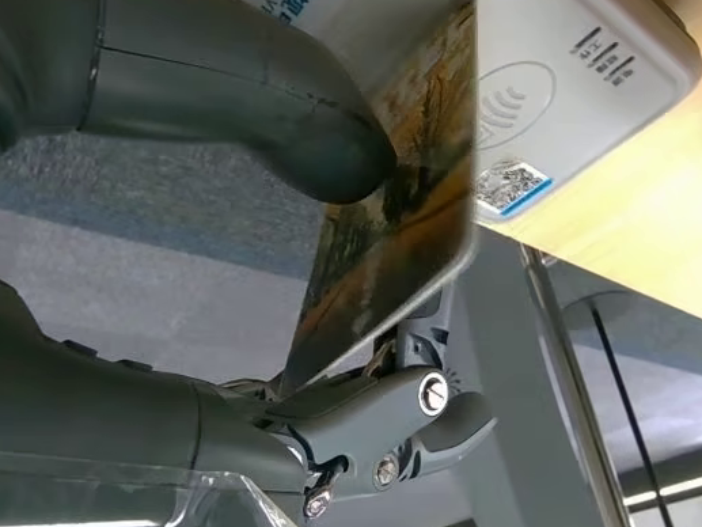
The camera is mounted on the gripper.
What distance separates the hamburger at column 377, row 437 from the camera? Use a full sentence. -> I can't see the hamburger here.
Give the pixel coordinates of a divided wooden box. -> I can't answer that: there isn't a divided wooden box in the photo.
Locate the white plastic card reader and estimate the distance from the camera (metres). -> column 557, row 63, 0.153 m
